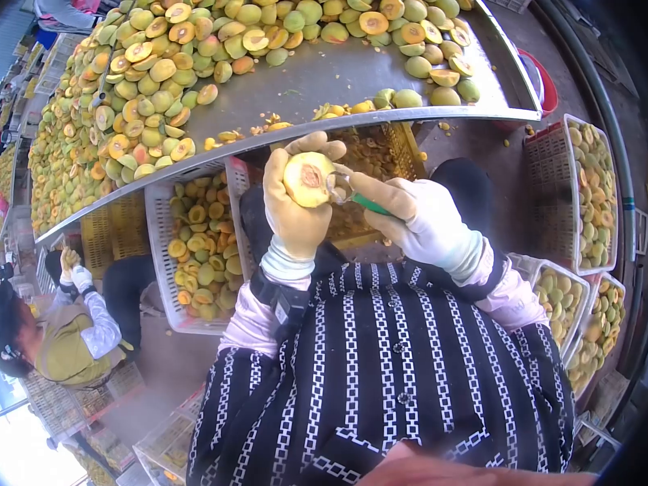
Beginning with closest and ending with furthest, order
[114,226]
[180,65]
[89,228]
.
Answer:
[180,65] → [114,226] → [89,228]

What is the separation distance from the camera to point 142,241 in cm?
99.1

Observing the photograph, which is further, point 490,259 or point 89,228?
point 89,228

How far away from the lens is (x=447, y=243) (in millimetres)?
229

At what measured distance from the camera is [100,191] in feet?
1.747

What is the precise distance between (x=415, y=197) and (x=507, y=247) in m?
0.787

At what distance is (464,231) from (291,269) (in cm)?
20.4

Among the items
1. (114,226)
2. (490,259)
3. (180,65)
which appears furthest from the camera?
(114,226)

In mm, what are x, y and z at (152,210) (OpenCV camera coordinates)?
(-564, -109, 675)

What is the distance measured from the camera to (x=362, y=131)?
2.711ft

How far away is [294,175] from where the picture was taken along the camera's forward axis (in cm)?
24.8

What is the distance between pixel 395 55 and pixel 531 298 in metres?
0.526

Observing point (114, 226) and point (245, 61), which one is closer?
point (245, 61)

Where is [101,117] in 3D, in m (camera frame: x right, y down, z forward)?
(-0.553, -0.328, 0.374)

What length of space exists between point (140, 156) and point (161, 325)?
0.990 metres

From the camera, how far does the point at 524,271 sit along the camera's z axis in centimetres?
57.9

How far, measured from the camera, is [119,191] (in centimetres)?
50.3

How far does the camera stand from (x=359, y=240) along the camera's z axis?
1.941 feet

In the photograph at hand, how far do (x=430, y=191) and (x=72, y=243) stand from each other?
175.5cm

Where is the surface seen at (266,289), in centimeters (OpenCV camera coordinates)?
(-6.9, 5.6, 29.0)

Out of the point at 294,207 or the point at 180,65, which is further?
the point at 180,65

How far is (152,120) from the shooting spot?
44.3cm

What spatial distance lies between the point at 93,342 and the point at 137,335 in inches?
11.35
